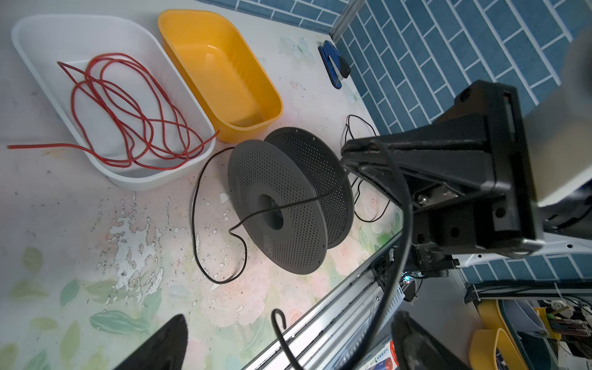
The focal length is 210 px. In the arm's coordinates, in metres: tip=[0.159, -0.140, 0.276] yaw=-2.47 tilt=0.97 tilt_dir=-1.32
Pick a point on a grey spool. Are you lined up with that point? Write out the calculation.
Grey spool: at (256, 179)
Going straight down, the gripper lands at: (191, 303)
Error right in the image ~ 0.043 m
Error up in the image ~ 0.151 m
Image right, in the arm's axes = (cos(yaw), sin(yaw)) = (cos(-2.47), sin(-2.47)) = (-0.783, -0.622)
Image up, in the arm's axes = (-sin(yaw), cos(yaw)) = (0.622, -0.783)
Move = error right * image right + error up * image up = 0.043 * (-0.783, -0.622) + 0.151 * (0.622, -0.783) = (0.060, -0.145) m
Goal = tip + move = (0.159, -0.140) + (0.060, -0.145) = (0.219, -0.285) m
Distance to move = sqrt(0.060**2 + (-0.145)**2) = 0.157 m
Lined up (within 0.02 m)? 0.157 >= 0.02, so no
